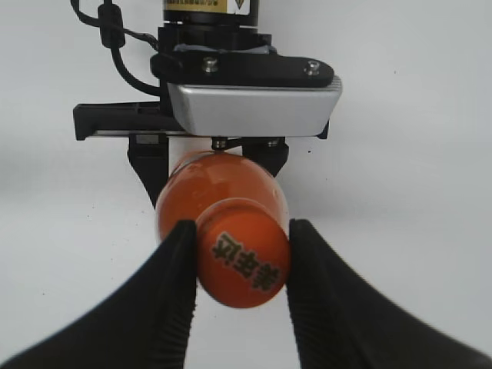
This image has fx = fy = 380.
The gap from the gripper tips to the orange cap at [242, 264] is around 0.5 inches.
